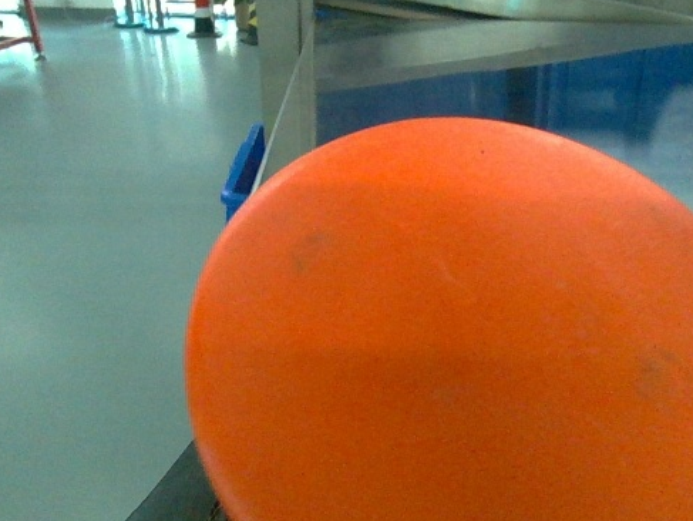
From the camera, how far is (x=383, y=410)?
0.061 meters

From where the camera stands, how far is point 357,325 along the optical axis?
64 mm

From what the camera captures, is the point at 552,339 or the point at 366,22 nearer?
the point at 552,339

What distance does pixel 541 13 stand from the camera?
2.185 feet

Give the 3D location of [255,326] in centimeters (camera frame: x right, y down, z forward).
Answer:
(-1.0, 0.7, 6.5)

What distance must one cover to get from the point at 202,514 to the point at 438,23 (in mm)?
664

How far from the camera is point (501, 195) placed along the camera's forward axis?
0.071 metres

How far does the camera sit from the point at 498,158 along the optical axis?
75mm

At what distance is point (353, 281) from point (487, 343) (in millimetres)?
16

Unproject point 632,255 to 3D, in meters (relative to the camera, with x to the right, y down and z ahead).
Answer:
(0.033, -0.001, 0.065)

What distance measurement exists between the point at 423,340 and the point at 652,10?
2.541ft

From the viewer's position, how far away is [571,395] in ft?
0.197

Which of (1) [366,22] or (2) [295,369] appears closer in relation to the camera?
(2) [295,369]

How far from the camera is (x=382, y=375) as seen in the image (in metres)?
0.062

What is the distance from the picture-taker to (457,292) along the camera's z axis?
6.4cm

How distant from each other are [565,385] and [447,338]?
0.013m

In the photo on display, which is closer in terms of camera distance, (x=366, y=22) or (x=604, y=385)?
(x=604, y=385)

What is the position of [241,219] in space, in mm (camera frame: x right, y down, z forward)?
(-14, -5, 74)

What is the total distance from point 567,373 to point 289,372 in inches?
1.18

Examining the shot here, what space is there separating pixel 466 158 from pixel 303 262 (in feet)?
0.086

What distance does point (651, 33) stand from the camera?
0.625 metres
